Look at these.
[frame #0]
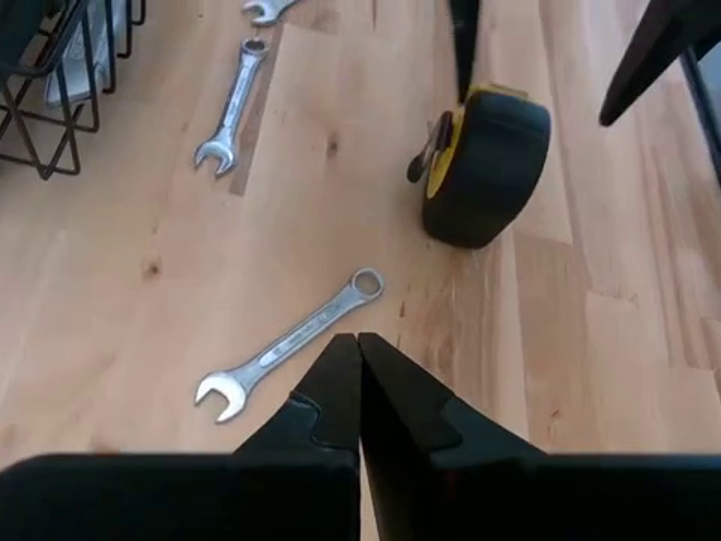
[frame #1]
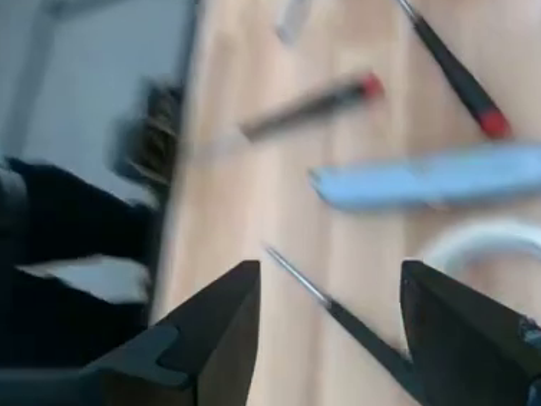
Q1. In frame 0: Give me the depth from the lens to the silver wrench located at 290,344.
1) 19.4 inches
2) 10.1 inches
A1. 2

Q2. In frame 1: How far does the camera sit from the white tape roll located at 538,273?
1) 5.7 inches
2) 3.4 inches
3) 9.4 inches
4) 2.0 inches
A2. 3

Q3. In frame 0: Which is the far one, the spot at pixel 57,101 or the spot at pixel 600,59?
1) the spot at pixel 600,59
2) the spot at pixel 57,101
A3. 1

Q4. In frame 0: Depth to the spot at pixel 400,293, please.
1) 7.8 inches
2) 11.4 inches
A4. 2

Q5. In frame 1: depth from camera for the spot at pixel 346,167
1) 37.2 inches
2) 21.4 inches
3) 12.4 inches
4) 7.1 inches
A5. 3

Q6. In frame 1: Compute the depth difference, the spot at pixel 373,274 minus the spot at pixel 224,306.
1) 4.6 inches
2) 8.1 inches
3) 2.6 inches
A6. 2

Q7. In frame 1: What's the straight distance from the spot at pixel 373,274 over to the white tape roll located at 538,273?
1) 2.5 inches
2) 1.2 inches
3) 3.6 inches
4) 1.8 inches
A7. 3

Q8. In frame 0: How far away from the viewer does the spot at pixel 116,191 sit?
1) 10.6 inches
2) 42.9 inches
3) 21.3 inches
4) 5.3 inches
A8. 1

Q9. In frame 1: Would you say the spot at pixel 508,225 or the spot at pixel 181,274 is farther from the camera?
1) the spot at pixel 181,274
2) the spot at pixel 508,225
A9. 1

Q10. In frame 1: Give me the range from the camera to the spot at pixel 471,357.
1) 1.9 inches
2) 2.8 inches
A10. 2

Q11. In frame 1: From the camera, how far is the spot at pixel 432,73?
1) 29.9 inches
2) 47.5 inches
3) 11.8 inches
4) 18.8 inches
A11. 3

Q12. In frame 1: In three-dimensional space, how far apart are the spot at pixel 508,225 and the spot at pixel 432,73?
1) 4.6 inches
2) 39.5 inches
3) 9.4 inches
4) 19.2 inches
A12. 1

